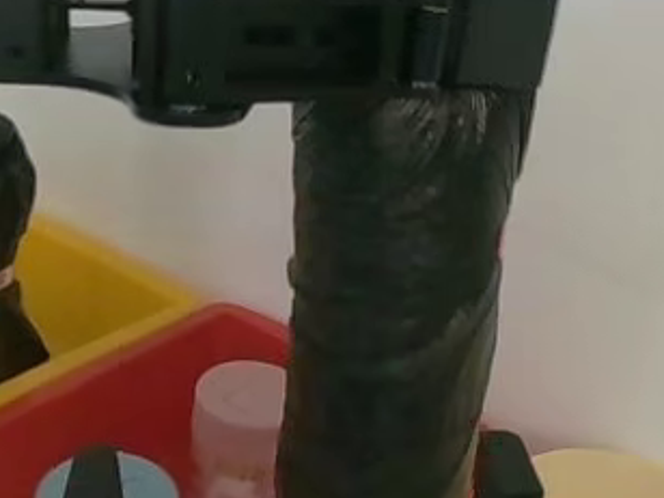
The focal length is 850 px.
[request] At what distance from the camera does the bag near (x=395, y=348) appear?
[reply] Approximately 7.2 inches.
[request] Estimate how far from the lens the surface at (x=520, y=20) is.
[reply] Approximately 6.2 inches.
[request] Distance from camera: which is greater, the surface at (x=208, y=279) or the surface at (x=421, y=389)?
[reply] The surface at (x=208, y=279).
